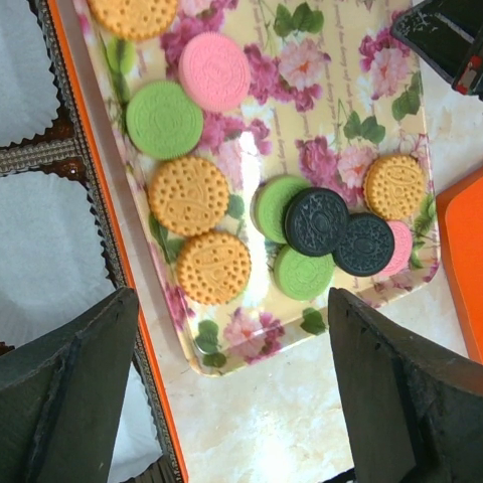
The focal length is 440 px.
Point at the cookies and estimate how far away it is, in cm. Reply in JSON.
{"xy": [188, 194], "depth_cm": 26.3}
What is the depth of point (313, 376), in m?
0.339
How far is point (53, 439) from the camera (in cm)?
8.1
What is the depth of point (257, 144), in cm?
28.1
